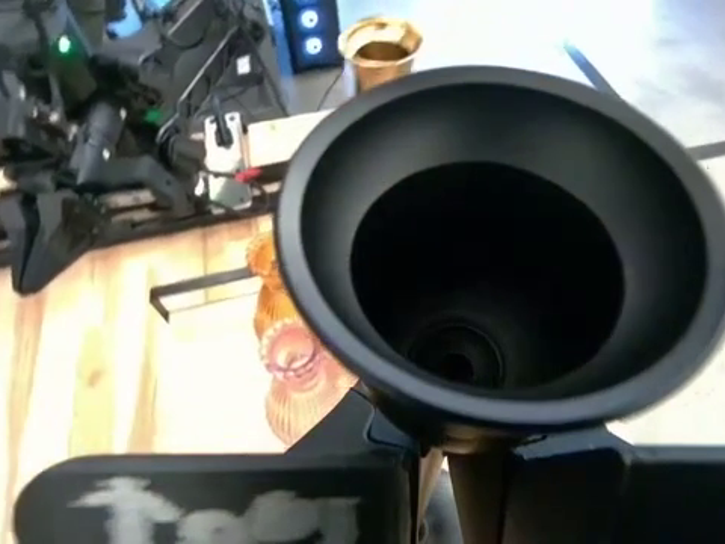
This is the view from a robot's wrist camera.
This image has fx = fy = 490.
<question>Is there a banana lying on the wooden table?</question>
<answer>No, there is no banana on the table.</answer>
<question>What's the depth of the black candle stick holder @ (x=499, y=257) in this frame, in cm? Round it.</question>
<answer>The black candle stick holder @ (x=499, y=257) sits about 10 centimetres away.</answer>
<question>For this image, determine the depth of the surface at (x=527, y=162). Report lengths in cm. Round it.</question>
<answer>About 8 centimetres from the camera.</answer>
<question>Checking: how far is the surface at (x=603, y=35) from my camera right now, in cm? Round it.</question>
<answer>It's 238 centimetres away.</answer>
<question>Which is the far one, the surface at (x=21, y=262) or the surface at (x=331, y=156)?</question>
<answer>The surface at (x=21, y=262) is the farther one.</answer>
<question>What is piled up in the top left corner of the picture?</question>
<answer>Black equipment with cables</answer>
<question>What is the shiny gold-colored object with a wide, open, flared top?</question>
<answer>A metallic gold cup or vase</answer>
